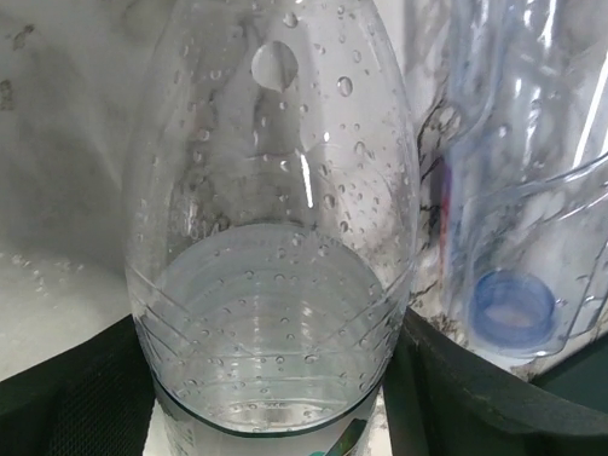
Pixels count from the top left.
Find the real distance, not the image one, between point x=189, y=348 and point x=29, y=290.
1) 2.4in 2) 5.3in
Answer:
1)
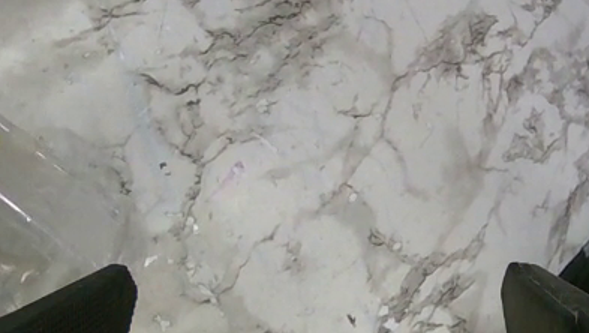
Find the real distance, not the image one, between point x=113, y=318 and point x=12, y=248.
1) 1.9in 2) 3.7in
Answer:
1)
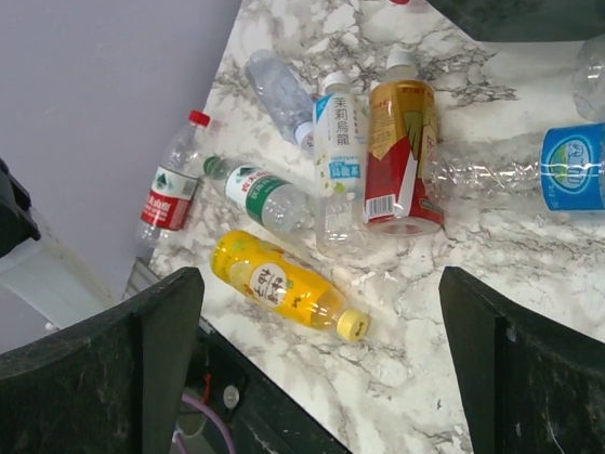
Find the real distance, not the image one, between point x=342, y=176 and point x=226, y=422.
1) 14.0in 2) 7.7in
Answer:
1)
